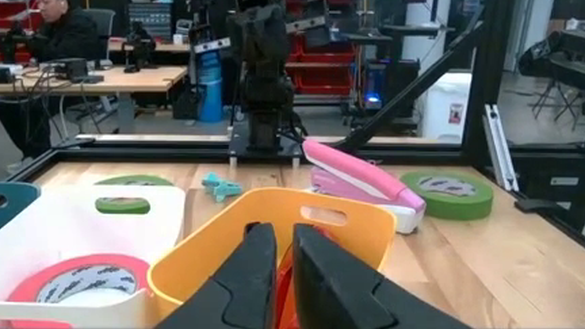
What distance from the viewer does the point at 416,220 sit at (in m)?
0.536

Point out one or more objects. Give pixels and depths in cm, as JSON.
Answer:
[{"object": "desk", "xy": [123, 80], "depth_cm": 201.5}]

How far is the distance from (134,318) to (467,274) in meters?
0.340

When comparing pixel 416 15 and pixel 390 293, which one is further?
pixel 416 15

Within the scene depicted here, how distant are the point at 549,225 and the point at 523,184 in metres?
0.225

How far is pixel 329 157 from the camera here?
1.928ft

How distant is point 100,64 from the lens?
7.912ft

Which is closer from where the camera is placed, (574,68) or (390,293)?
(390,293)

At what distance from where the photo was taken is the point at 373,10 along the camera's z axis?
408.0 centimetres

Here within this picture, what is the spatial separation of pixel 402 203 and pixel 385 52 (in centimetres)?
335.9

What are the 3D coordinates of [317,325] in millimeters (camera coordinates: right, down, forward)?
(4, 30, 82)

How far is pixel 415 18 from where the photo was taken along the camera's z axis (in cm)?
379.3

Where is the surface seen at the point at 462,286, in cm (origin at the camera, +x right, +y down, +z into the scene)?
(16.4, 11.9, 44.3)

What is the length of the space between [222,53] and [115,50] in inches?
97.10

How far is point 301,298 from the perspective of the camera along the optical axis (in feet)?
0.303

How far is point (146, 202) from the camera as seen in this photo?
0.430 m

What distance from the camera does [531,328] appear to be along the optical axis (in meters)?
0.390

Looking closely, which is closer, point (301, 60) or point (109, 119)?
point (109, 119)
